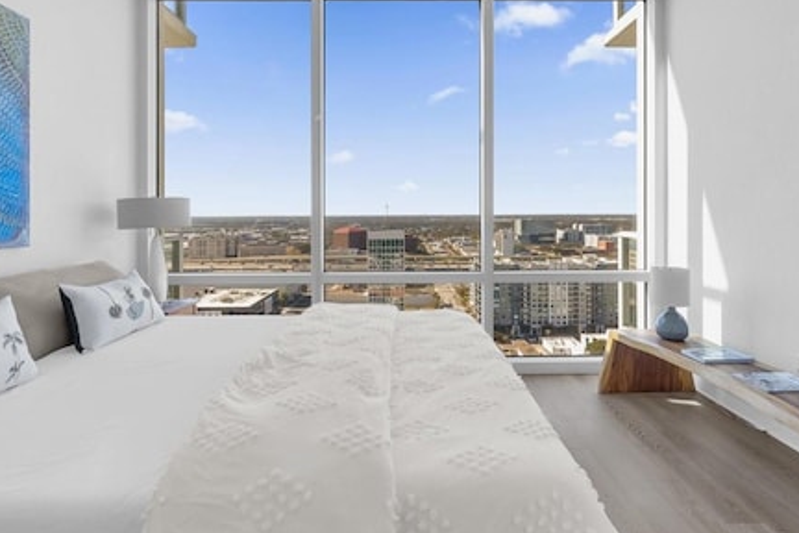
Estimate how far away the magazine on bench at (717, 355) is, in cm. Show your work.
Edges: (683, 354), (751, 356)
Real size ≈ 36.3 cm
Size in pixels = √((751 - 683)² + (356 - 354)²) = 68 px
Focal length ≈ 530 px
Distance = focal length · real size / size in pixels = 530 · 36.3 / 68 = 282.9 cm
